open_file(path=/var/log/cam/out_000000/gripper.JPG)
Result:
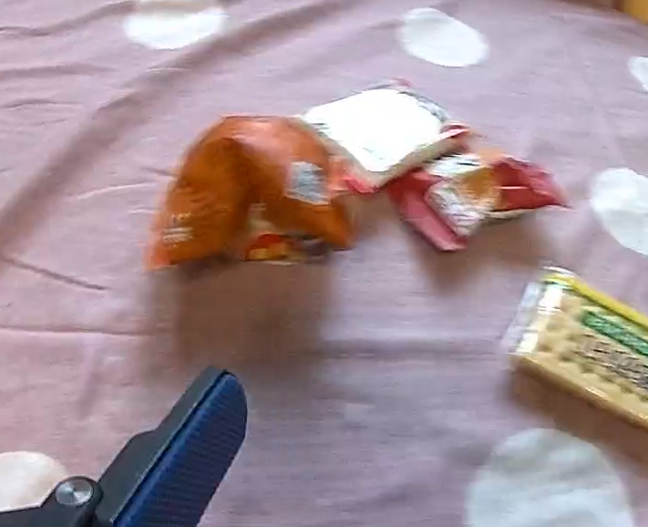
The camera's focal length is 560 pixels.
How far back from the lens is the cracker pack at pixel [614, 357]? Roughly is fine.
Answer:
213 mm
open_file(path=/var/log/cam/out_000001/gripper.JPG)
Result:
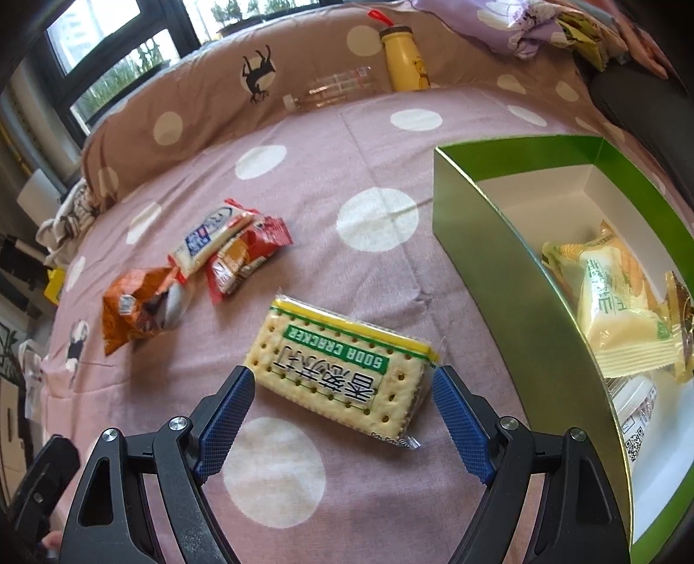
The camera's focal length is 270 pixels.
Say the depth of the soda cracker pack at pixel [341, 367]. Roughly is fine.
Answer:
136 mm
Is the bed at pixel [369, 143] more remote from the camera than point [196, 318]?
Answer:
yes
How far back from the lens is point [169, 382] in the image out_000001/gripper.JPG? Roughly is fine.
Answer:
171 mm
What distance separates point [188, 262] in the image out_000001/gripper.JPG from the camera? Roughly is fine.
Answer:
203 mm
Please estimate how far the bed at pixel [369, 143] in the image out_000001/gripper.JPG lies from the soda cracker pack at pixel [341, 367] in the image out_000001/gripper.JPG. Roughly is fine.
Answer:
244 mm
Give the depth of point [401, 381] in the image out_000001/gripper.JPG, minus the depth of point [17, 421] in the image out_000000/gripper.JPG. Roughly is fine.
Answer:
-62 mm
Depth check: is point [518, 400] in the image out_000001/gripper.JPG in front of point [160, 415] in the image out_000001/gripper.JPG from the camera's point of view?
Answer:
yes
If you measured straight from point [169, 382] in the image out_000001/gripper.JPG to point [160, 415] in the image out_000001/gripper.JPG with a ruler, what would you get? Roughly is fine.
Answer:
29 mm
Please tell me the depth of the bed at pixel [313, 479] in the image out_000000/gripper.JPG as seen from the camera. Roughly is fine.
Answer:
193 mm
